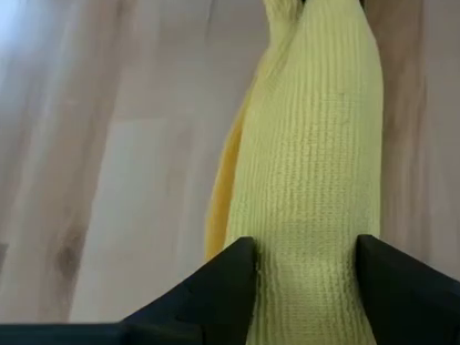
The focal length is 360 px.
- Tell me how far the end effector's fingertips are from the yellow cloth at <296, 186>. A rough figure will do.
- I estimate 2 cm.
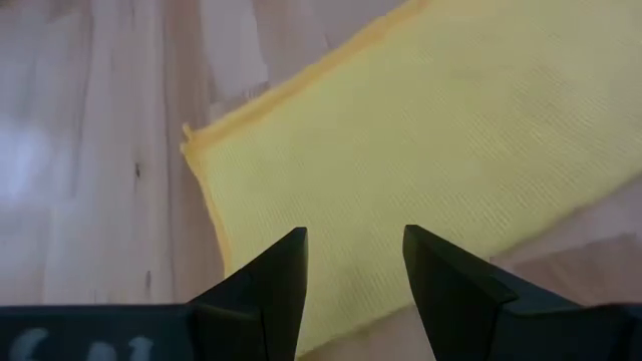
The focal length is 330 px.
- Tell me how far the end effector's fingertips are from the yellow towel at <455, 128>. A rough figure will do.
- I estimate 8 cm.
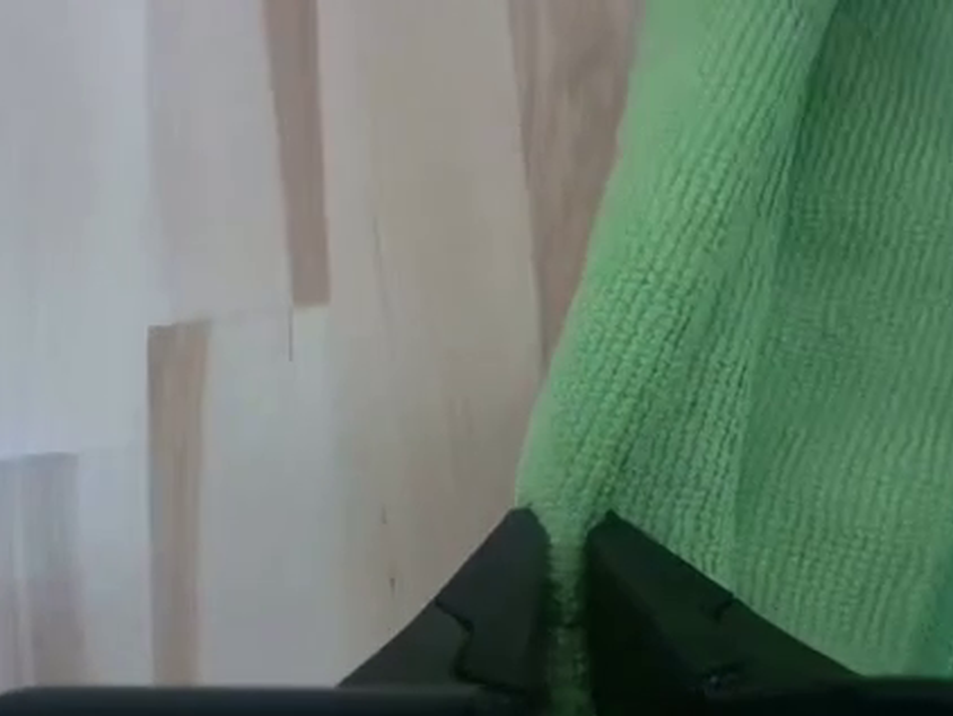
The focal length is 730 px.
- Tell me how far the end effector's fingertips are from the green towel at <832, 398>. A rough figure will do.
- I estimate 5 cm.
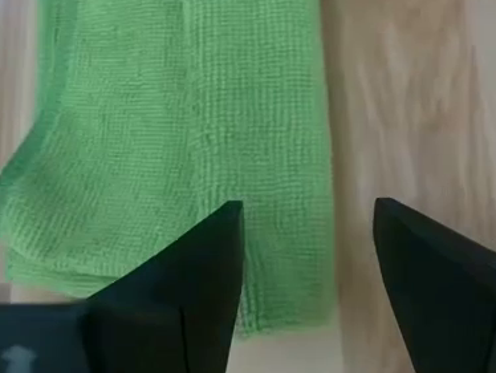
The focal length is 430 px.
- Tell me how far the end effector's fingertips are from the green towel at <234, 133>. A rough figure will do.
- I estimate 3 cm.
